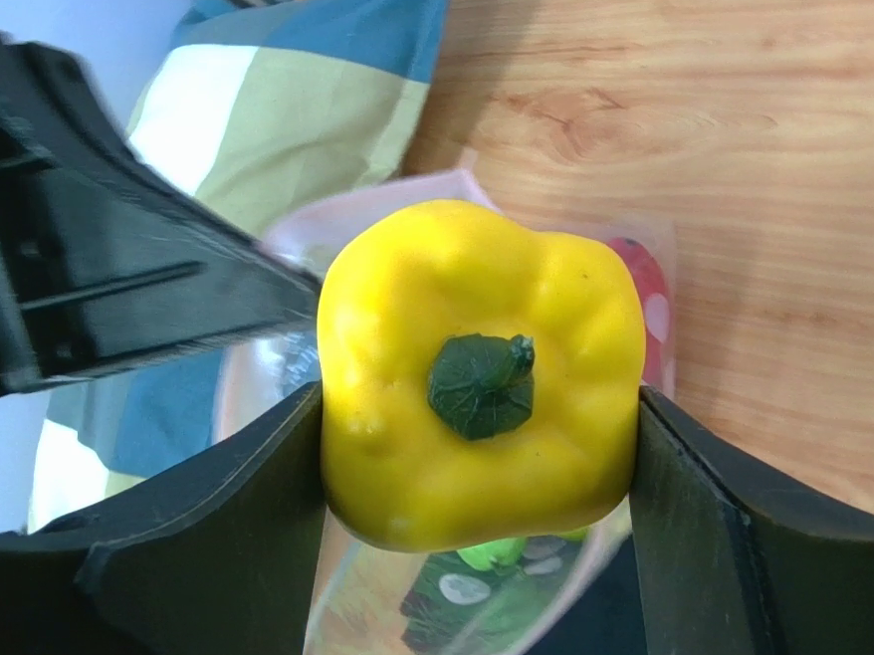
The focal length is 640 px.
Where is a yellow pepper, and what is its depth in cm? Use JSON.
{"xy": [481, 335], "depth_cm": 12.3}
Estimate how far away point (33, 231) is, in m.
0.179
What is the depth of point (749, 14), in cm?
40.5
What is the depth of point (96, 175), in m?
0.172
